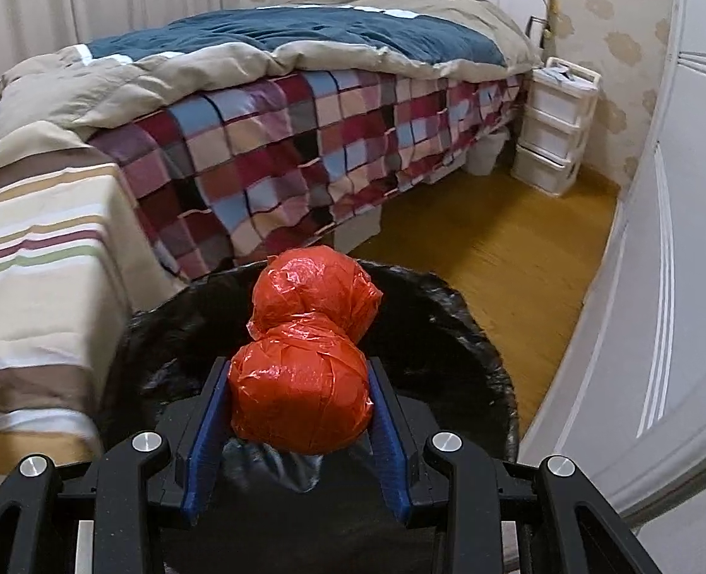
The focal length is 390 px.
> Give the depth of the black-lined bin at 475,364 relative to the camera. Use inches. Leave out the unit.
10.6
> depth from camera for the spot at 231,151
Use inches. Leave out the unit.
22.4
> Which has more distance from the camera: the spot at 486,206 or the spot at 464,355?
spot at 486,206
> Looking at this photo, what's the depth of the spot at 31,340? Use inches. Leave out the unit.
6.2
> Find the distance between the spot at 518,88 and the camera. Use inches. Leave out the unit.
56.3
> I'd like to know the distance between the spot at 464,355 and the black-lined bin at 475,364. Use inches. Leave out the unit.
0.5
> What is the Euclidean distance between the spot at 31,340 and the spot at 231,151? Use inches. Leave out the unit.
18.9
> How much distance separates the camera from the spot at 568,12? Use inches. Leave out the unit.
50.8
